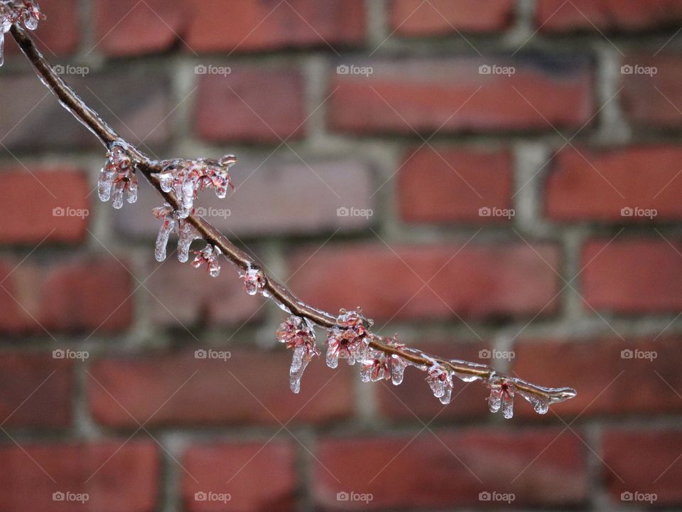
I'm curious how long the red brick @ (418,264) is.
~7.6 inches

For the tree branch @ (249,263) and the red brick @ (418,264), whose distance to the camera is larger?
the red brick

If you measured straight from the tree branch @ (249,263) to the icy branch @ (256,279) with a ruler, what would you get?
~0.3 inches

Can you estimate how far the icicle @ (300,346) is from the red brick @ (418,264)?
~11.7 inches

